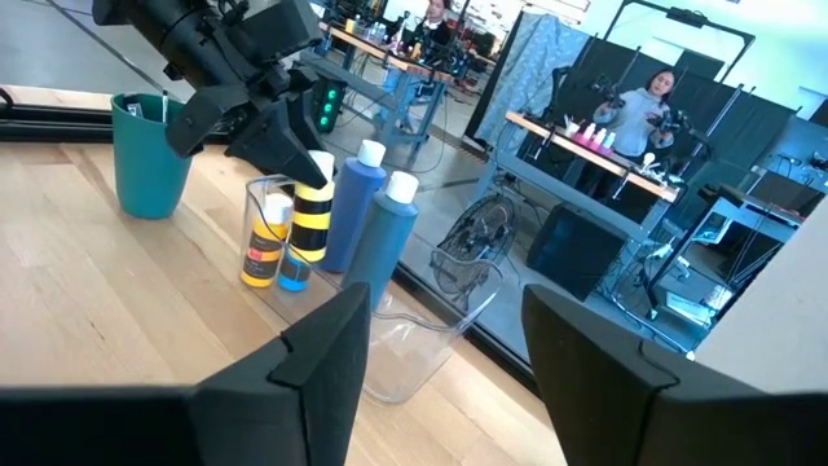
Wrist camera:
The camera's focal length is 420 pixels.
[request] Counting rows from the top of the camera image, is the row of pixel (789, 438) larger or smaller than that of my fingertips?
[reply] larger
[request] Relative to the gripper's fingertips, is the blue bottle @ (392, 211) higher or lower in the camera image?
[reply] higher
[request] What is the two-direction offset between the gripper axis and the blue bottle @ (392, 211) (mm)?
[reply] 29 to the left; 65 down
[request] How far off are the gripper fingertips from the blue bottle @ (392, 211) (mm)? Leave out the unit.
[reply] 281
